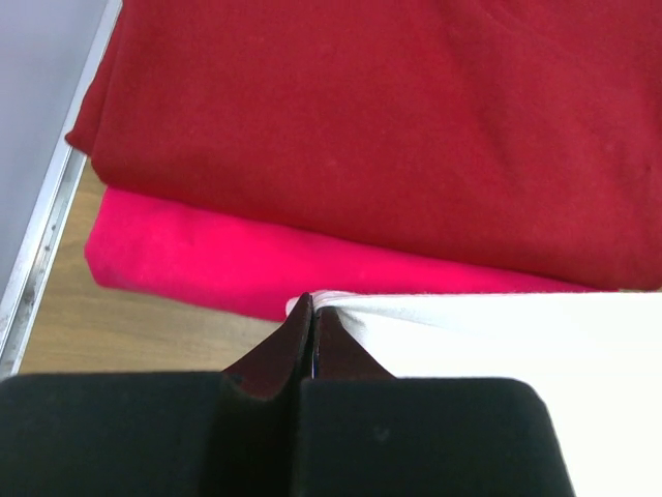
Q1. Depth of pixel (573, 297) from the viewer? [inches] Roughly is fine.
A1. 7

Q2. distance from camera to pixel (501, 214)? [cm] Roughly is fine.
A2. 18

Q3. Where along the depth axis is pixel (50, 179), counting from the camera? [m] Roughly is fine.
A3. 0.25

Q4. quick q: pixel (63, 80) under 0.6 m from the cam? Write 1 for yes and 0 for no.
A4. 1

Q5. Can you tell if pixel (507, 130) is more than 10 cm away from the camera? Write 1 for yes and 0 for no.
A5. 1

